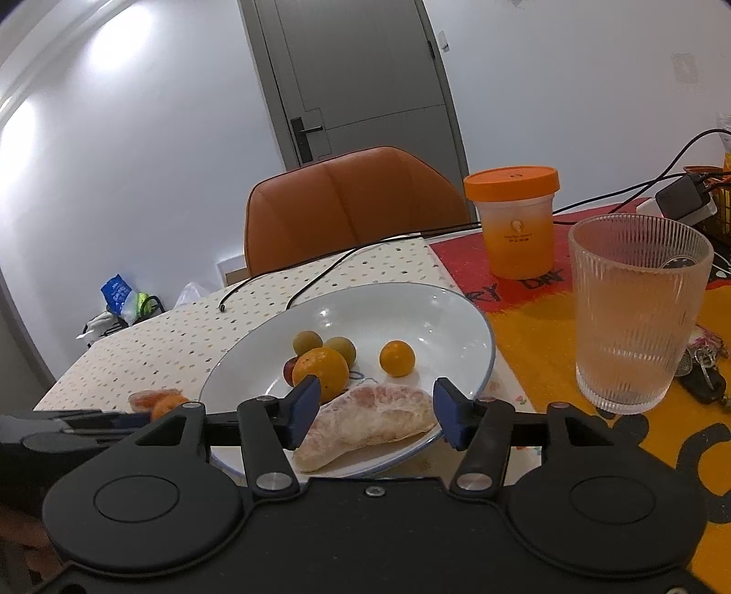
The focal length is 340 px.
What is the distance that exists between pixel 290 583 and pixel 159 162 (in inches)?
78.50

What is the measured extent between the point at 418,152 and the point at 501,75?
0.680m

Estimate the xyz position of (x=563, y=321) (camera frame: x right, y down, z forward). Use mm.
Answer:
(157, 16, 255)

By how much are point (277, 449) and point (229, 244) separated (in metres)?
1.827

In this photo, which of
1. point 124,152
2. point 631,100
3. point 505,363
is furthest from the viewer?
point 124,152

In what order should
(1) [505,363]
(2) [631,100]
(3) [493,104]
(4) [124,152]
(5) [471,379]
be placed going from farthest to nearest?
1. (4) [124,152]
2. (3) [493,104]
3. (2) [631,100]
4. (1) [505,363]
5. (5) [471,379]

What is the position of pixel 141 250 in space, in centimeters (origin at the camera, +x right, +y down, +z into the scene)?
(-136.5, -30.1, 163.7)

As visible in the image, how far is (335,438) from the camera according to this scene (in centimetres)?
18.1

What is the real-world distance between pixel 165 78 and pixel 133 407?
1850mm

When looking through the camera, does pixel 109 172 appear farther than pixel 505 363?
Yes

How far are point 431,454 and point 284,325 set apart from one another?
179mm

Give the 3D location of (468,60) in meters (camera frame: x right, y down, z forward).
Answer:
(0.384, -0.999, 1.111)

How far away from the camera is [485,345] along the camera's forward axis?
7.66 inches

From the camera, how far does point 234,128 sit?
145.2 cm

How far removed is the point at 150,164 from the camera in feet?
4.768

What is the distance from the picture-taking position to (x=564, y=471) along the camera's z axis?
5.4 cm

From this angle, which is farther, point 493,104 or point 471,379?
point 493,104

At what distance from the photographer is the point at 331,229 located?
0.693m

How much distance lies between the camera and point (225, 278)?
67.87 inches

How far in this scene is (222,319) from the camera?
0.441 metres

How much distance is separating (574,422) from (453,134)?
175.7 centimetres

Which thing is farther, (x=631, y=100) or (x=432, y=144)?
(x=432, y=144)

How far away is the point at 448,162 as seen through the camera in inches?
63.60
